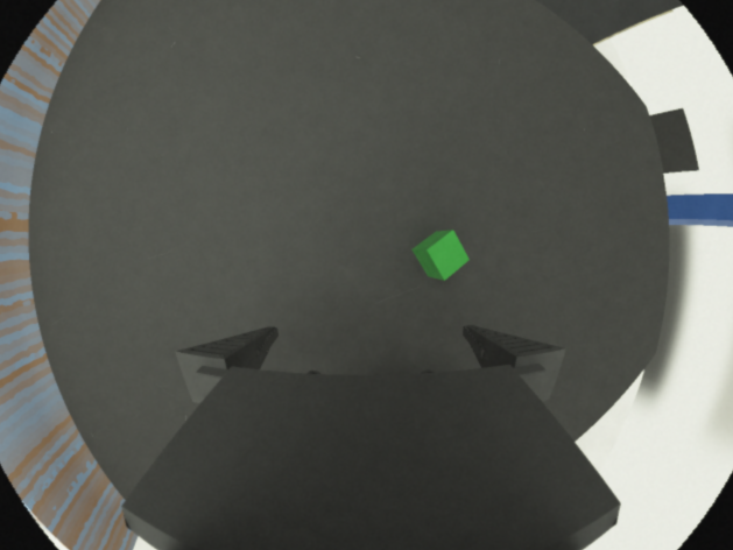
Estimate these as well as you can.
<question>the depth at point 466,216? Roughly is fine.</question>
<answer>21 centimetres</answer>
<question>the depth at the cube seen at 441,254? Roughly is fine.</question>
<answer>18 centimetres</answer>
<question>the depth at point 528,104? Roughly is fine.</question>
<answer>22 centimetres</answer>
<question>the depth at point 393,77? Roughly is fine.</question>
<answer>18 centimetres</answer>
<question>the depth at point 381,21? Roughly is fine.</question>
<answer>17 centimetres</answer>
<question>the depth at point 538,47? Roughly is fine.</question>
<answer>22 centimetres</answer>
